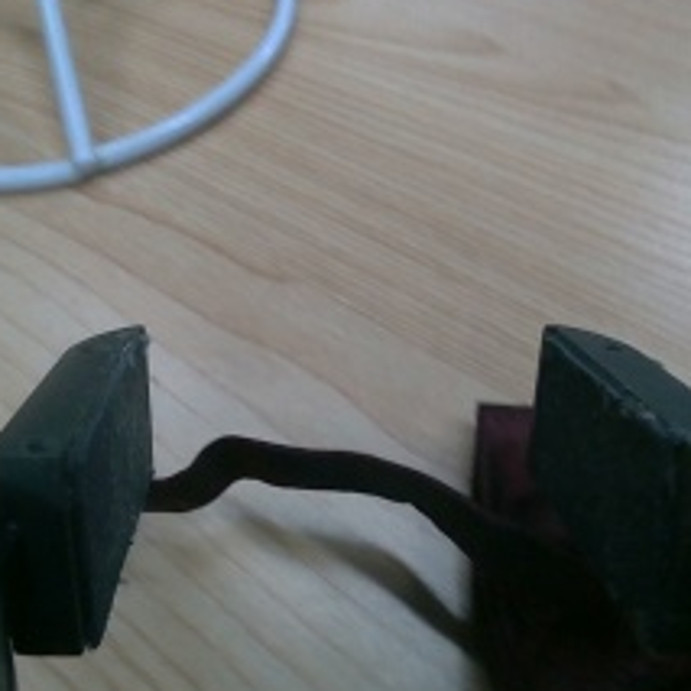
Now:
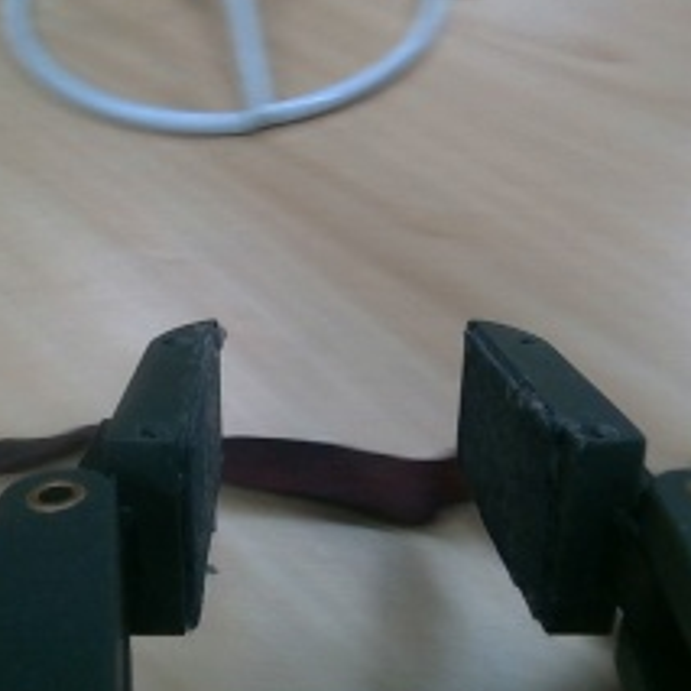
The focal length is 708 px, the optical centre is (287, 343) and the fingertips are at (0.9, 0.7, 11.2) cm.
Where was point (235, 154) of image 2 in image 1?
[60, 209]
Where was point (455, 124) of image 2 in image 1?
[310, 145]
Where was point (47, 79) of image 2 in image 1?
out of view
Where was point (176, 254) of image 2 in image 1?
out of view
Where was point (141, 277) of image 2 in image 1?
out of view
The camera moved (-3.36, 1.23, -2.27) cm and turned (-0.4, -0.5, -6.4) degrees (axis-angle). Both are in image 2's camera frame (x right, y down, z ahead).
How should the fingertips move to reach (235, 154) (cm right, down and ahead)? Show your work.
In image 1: (60, 209)
Lens distortion: small
Corrected for the turn = (60, 209) rotated by (0.4, 0.5, 6.4) degrees = (83, 180)
Parallax in x = 83 - 235 = -152 px
Pixels from centre = 83 - 287 = -204 px
Depth = (focal length · move right - pixels from centre · move ahead) / parallax = (708 · (-3.36) - (-204) · (-2.27)) / (-152) = (-2378.88 - 463.08) / (-152) = -2841.96 / (-152) = 18.7 cm
Right of the camera = (x - centre x) · depth / focal length = (235 - 287) · 18.7 / 708 = -1.4 cm
Down from the camera = (y - centre y) · depth / focal length = (154 - 343) · 18.7 / 708 = -5.0 cm
From the fingertips = (right, down, depth) - fingertips = (-1.4, -5.0, 18.7) - (0.9, 0.7, 11.2) = (-2.3, -5.7, 7.5) cm
Would the fingertips close on that exact spot? no
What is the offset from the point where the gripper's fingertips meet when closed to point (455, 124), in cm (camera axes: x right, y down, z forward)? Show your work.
In image 1: (310, 145)
Lens distortion: small
Corrected for the turn = (310, 145) rotated by (0.4, 0.5, 6.4) degrees = (338, 144)
Parallax in x = 338 - 455 = -117 px
Pixels from centre = 338 - 287 = 51 px
Depth = (focal length · move right - pixels from centre · move ahead) / parallax = (708 · (-3.36) - 51 · (-2.27)) / (-117) = (-2378.88 - (-115.77)) / (-117) = -2263.11 / (-117) = 19.3 cm
Right of the camera = (x - centre x) · depth / focal length = (455 - 287) · 19.3 / 708 = 4.6 cm
Down from the camera = (y - centre y) · depth / focal length = (124 - 343) · 19.3 / 708 = -6.0 cm
From the fingertips = (right, down, depth) - fingertips = (4.6, -6.0, 19.3) - (0.9, 0.7, 11.2) = (3.7, -6.7, 8.1) cm
Would the fingertips close on that exact spot? no
